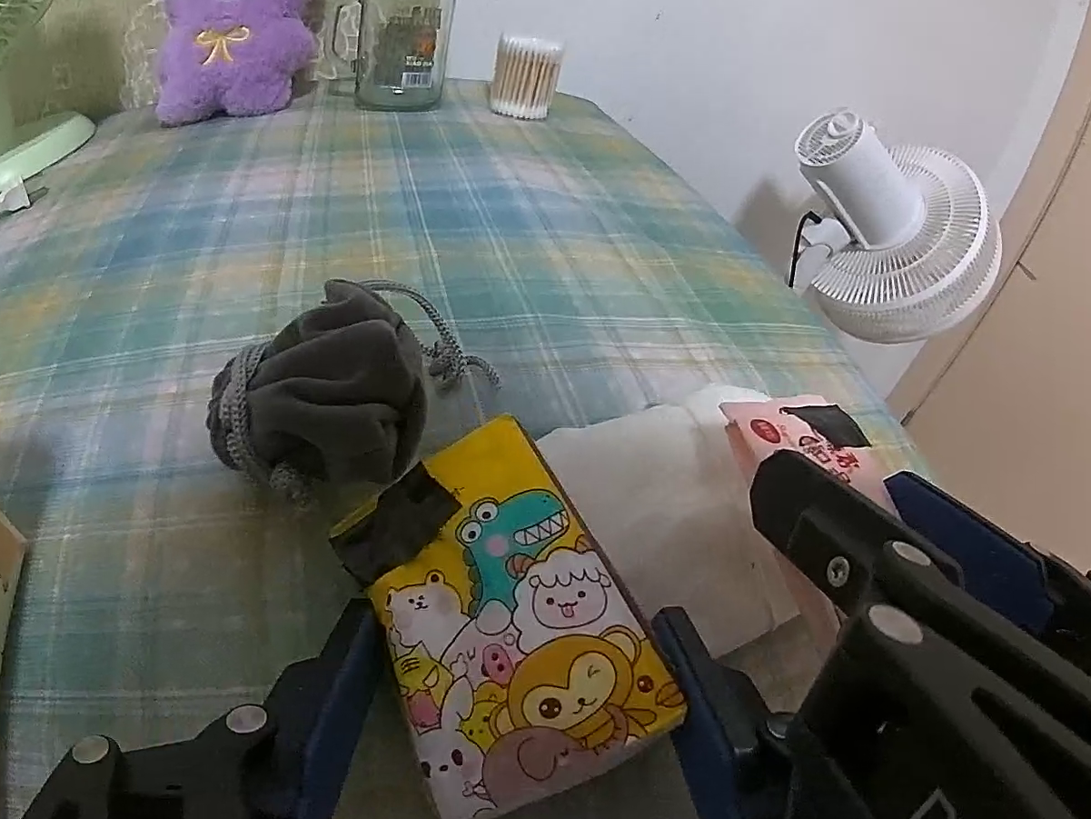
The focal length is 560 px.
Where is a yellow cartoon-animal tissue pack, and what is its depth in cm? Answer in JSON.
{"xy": [533, 680], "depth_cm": 9.4}
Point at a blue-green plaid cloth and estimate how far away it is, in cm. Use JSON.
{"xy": [64, 339], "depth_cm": 17.1}
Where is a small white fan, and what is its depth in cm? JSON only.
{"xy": [912, 236], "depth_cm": 47.3}
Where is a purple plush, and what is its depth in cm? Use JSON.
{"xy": [241, 60], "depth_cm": 31.1}
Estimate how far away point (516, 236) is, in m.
0.258
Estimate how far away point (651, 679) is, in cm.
9.0
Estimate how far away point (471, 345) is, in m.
0.199
